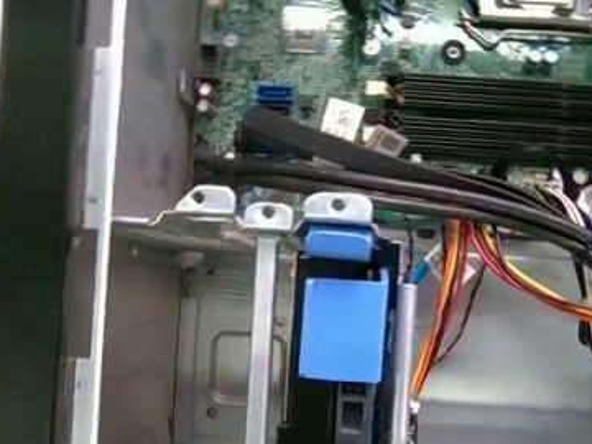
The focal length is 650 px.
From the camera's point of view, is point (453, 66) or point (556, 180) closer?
point (556, 180)

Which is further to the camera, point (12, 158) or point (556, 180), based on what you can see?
point (556, 180)

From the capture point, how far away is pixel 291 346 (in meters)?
0.170

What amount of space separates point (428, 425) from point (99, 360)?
199mm

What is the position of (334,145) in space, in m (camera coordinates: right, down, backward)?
(0.015, -0.028, -0.244)

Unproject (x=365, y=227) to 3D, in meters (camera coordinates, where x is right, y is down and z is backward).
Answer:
(0.018, 0.002, -0.171)

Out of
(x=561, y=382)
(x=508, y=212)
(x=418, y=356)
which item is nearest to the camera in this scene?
(x=508, y=212)

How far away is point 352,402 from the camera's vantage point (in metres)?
0.169

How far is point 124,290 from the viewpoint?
0.807ft

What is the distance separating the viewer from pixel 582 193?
287 mm

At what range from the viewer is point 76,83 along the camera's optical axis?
16.4 centimetres

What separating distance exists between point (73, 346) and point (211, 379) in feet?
0.554

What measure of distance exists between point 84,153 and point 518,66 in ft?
0.725

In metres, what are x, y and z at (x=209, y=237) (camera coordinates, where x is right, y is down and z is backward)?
(-0.029, 0.006, -0.228)

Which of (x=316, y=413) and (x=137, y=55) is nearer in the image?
(x=316, y=413)

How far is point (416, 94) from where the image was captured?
30.9cm

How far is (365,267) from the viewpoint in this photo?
0.177m

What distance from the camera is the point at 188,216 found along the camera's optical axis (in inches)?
7.13

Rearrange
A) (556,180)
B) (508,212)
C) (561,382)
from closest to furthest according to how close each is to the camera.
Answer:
1. (508,212)
2. (556,180)
3. (561,382)

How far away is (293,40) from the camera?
0.322 meters

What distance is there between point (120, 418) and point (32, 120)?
0.408ft

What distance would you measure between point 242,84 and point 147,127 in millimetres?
73

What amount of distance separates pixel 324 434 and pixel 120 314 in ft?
0.355
